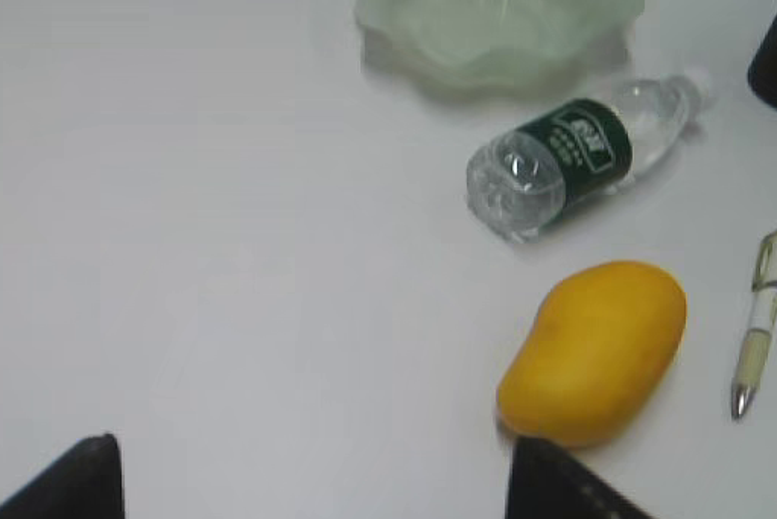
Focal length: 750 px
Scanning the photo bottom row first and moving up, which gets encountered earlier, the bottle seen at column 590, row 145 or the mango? The mango.
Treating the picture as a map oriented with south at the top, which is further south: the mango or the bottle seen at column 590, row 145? The bottle.
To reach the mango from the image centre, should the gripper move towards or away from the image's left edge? Away from.
